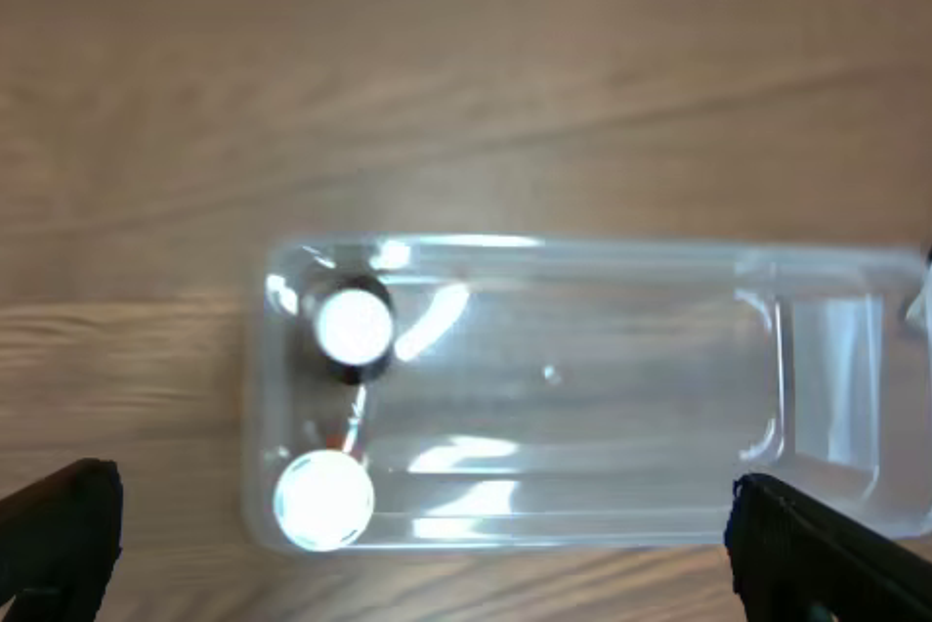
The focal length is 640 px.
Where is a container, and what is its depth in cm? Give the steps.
Pixel: (612, 374)
Edges: (597, 243), (597, 544)
Size in the image = 544 - 243 = 301 px
Physical size ~ 17.8 cm
Distance = focal length * physical size / size in the image = 640 * 17.8 / 301 = 37.8 cm
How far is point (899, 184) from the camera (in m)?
0.41
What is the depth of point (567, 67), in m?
0.40
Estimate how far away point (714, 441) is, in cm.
38.4
